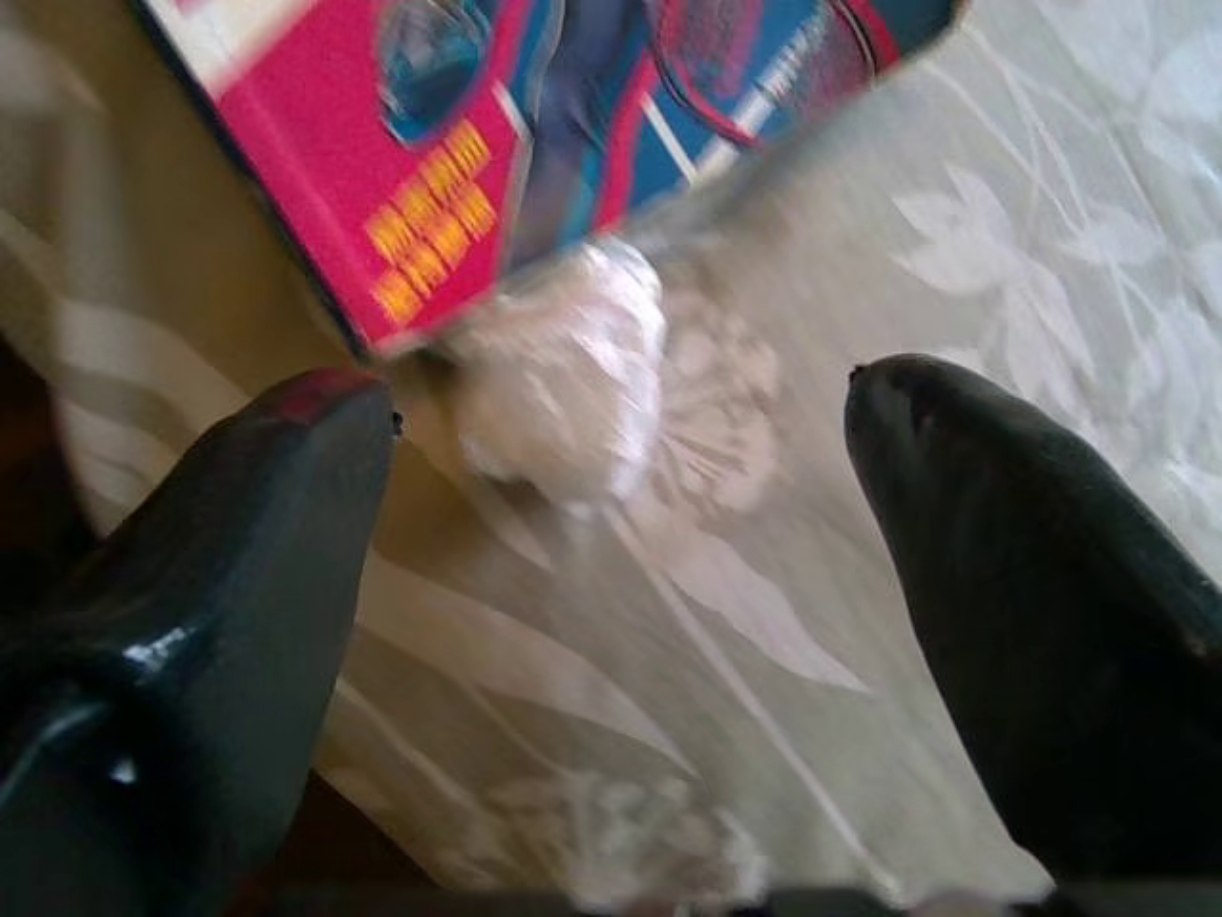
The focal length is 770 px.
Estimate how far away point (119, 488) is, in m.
0.15
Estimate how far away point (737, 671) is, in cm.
16.5
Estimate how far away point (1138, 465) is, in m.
0.19
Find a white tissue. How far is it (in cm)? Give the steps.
Position in the image: (558, 411)
Opposite edges: (460, 381), (657, 372)
Apparent size = √((657 - 460)² + (381 - 372)²) = 197 px
Physical size ≈ 3.6 cm
Distance from the camera = focal length × physical size / apparent size = 770 × 3.6 / 197 = 14.1 cm
